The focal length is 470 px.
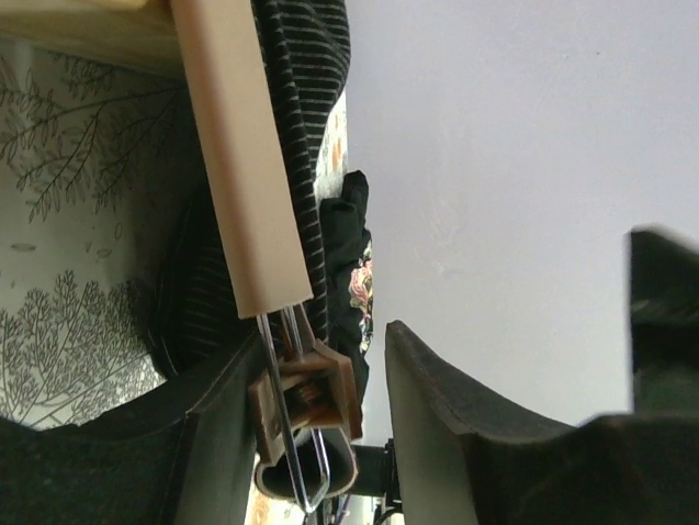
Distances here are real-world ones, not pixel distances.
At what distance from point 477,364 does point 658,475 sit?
90.0 centimetres

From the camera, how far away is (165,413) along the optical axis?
75 mm

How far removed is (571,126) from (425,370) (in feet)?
2.547

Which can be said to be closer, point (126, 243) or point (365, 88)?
point (126, 243)

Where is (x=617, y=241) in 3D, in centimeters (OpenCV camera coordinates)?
(44.4, -3.5, 79.3)

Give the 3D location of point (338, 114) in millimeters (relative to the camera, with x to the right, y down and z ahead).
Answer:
(-16, -211, 676)

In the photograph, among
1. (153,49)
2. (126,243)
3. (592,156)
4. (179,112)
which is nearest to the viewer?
(153,49)

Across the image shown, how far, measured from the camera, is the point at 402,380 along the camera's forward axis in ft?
0.340

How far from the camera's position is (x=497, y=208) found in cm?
80.6

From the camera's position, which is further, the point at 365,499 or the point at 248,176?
the point at 365,499

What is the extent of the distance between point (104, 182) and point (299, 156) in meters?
0.075

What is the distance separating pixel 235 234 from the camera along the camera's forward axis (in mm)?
112

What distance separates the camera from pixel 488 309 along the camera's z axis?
85.5 cm

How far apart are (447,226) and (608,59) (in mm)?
348

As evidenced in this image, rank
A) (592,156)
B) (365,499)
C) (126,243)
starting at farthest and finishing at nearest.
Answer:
(592,156) > (365,499) > (126,243)

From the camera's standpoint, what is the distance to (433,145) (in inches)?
31.13

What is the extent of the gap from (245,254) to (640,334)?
9.85 inches

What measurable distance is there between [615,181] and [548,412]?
435 mm

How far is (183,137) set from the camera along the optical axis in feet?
0.771

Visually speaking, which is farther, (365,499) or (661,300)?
(365,499)

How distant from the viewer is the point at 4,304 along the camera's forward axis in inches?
5.18

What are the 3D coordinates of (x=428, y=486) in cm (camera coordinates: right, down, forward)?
(1.3, 3.7, 7.7)

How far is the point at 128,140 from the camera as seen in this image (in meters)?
0.190
